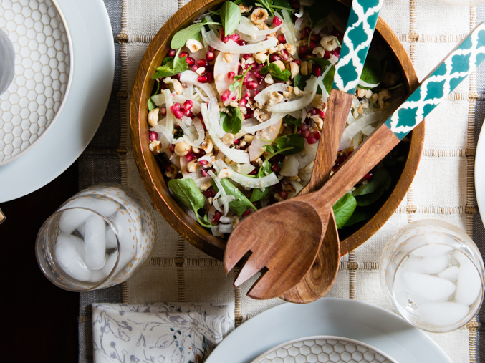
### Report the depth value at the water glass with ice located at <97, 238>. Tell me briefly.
53.1 cm from the camera.

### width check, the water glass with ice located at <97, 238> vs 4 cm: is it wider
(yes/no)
Yes.

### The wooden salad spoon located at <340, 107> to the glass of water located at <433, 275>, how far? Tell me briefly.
About 17.4 cm, straight-line.

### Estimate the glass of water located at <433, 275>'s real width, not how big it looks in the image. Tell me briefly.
Roughly 8.9 cm.

